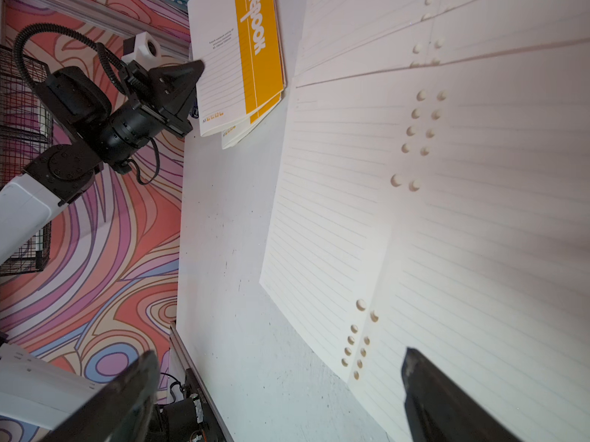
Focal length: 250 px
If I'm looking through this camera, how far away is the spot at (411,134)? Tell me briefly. Roughly 16.6cm.
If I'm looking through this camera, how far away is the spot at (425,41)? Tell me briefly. Roughly 15.9cm.
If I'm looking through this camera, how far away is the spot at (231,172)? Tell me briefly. Roughly 41.0cm.
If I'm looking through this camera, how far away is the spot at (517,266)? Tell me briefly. Roughly 12.3cm.
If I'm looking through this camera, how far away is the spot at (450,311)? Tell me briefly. Roughly 14.5cm.
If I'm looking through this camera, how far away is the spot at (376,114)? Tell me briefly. Roughly 18.5cm.
